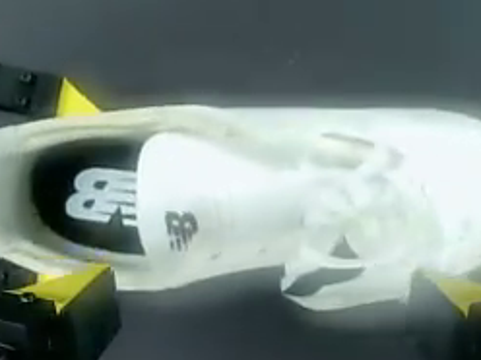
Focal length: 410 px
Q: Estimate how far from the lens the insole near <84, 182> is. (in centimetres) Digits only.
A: 19.3
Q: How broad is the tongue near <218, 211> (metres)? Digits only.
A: 0.064
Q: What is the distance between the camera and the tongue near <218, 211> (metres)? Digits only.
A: 0.150
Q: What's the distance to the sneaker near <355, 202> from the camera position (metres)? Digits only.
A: 0.163
